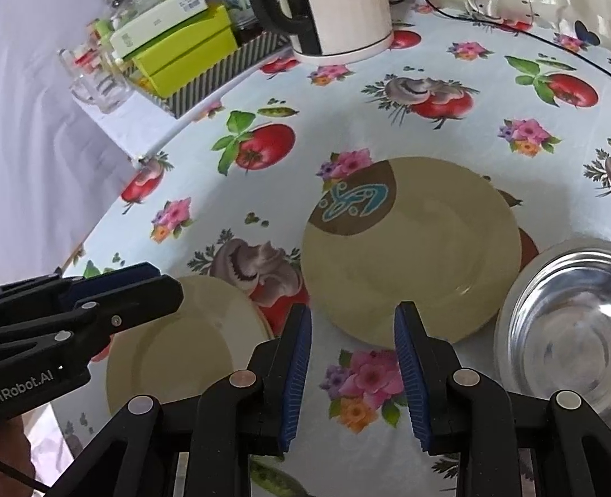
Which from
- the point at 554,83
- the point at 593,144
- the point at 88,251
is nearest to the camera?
the point at 593,144

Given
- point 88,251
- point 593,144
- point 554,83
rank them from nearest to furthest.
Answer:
point 593,144, point 554,83, point 88,251

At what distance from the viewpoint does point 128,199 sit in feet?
1.224

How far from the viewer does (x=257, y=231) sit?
0.285 m

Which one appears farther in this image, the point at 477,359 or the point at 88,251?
the point at 88,251

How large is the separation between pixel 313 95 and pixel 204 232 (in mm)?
197

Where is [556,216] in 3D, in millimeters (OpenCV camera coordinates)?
(187, -21, 206)

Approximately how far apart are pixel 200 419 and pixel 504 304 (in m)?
0.157

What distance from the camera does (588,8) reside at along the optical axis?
243mm

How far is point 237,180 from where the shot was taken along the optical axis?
12.83 inches

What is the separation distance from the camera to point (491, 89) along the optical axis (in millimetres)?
295

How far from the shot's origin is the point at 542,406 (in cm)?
6.5

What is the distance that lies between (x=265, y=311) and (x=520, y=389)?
176 millimetres

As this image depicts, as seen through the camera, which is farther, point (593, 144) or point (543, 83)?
point (543, 83)

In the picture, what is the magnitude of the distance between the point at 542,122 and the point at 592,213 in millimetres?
111

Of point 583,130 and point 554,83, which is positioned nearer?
point 583,130

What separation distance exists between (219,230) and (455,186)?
0.201 metres

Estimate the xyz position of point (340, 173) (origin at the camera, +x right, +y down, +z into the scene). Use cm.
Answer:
(2.9, -6.4, 29.1)

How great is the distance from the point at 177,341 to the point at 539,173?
31.9 centimetres

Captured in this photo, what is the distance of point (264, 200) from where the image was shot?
0.988 feet

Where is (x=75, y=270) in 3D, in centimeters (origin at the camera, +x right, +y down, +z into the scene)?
(-28.0, 3.2, 34.7)

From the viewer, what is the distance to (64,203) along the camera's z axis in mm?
954

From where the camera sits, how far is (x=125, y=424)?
0.064 metres
